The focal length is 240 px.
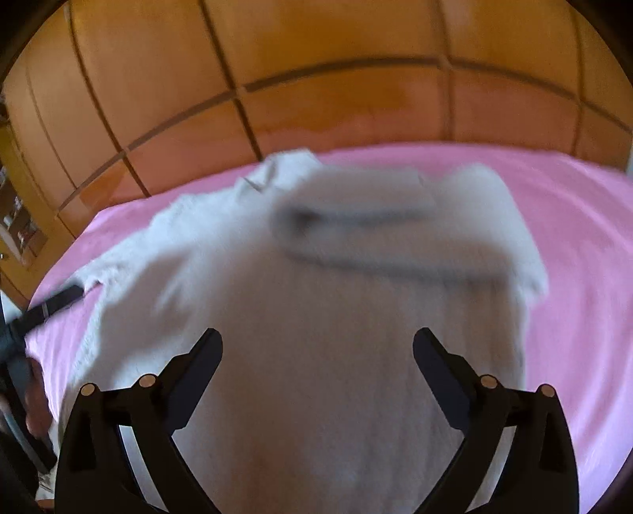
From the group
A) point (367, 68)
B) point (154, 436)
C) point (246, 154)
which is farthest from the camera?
point (246, 154)

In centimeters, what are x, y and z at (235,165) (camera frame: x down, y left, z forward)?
(-21.3, 16.7, 46.4)

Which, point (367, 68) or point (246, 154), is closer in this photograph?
point (367, 68)

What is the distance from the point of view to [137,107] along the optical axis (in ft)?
1.125

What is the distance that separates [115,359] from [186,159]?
0.441 meters

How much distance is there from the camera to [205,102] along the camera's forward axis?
352 millimetres

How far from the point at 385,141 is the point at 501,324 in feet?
1.193

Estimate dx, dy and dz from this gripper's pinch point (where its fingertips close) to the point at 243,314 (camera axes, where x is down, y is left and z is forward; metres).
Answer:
(0.001, 0.058, 0.056)

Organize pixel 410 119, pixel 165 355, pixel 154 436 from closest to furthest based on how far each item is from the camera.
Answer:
pixel 154 436 < pixel 165 355 < pixel 410 119

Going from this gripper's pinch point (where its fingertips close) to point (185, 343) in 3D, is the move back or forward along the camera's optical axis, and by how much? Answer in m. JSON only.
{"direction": "forward", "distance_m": 0.056}

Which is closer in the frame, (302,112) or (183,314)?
(183,314)

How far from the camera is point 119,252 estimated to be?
32.3cm

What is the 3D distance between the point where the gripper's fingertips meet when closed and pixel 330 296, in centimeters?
4.8

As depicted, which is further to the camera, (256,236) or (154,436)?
(256,236)

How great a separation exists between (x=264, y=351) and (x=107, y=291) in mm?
296

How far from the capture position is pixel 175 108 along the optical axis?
357 millimetres

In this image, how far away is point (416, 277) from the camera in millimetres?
162

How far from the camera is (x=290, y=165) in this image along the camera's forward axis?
0.999 feet

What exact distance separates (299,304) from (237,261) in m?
0.084

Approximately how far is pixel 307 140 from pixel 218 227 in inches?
9.87

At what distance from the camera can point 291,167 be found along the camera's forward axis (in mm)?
302

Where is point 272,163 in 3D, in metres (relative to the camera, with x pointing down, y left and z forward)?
(-0.141, 0.059, 0.311)

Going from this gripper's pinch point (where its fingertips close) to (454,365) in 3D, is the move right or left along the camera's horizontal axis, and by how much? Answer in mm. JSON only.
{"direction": "right", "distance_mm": 51}

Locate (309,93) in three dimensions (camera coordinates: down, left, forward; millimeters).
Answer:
(-286, 10, 332)

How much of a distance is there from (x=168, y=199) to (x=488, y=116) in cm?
65.5

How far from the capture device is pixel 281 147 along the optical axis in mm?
423

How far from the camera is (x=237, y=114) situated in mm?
373
